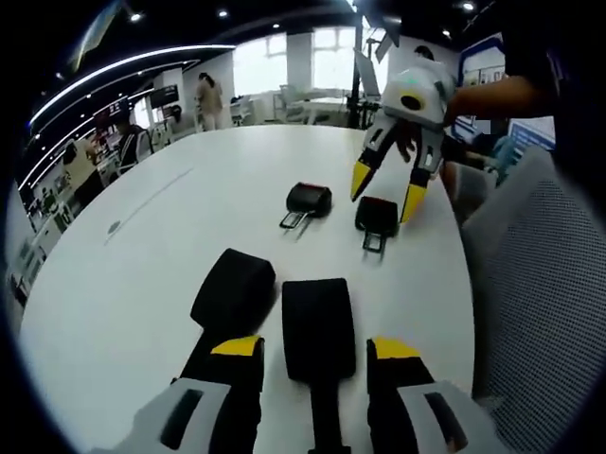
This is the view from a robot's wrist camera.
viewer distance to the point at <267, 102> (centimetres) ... 330.2
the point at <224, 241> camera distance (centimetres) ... 22.9
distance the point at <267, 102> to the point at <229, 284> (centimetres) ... 435.5
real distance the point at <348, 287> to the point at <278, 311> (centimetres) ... 6.8
